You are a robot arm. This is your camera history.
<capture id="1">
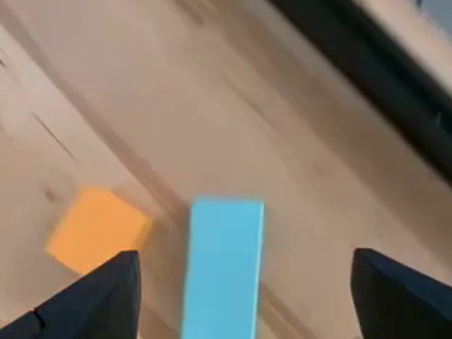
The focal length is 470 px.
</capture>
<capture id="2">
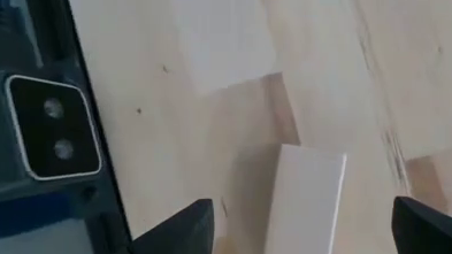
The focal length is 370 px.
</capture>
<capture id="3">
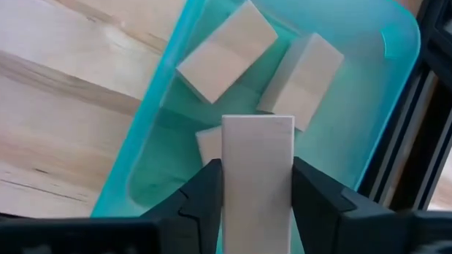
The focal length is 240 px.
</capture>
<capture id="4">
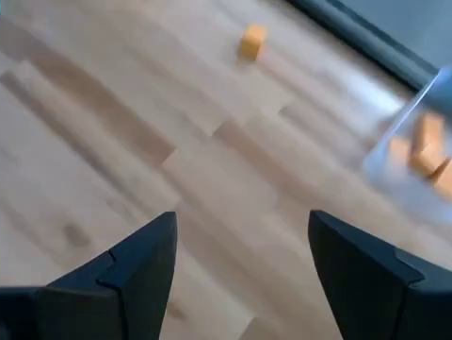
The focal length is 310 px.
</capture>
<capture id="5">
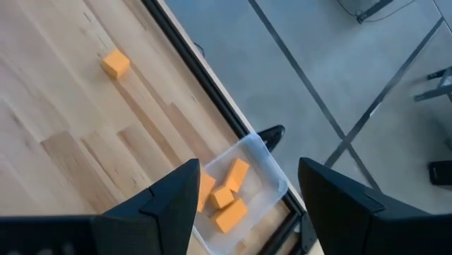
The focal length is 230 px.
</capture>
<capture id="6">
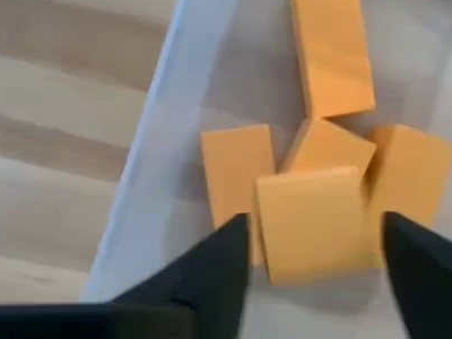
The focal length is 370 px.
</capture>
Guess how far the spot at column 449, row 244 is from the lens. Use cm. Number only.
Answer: 7.5
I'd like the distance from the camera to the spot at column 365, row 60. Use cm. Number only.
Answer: 15.6
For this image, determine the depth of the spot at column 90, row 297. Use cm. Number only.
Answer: 18.4
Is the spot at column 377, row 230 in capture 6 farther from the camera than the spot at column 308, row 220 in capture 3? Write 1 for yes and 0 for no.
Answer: 1
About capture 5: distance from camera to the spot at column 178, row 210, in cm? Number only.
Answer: 7.4
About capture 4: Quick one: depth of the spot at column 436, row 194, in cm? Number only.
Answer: 39.9
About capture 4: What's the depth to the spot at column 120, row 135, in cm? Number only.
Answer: 37.7
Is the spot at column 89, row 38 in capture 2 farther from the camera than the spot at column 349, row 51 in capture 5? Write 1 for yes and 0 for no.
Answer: 0
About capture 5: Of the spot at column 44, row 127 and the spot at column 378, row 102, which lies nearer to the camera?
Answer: spot at column 44, row 127
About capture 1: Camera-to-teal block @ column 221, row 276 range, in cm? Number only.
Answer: 18.6
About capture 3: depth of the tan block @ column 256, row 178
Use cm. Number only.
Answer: 9.3
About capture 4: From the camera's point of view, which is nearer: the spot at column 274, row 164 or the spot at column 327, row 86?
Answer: spot at column 274, row 164
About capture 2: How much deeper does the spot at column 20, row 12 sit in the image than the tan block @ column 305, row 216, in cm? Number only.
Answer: 3.3
